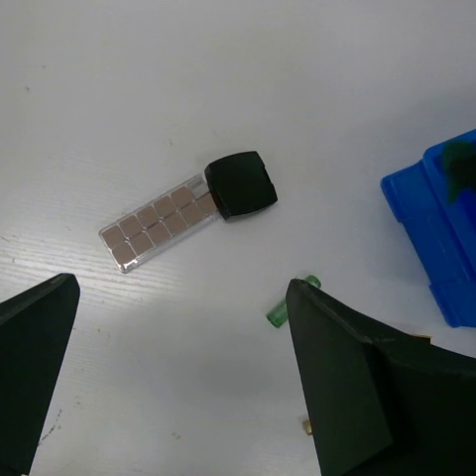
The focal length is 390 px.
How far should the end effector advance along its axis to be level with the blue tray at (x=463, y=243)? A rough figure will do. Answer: 15 cm
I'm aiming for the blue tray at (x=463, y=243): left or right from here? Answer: right
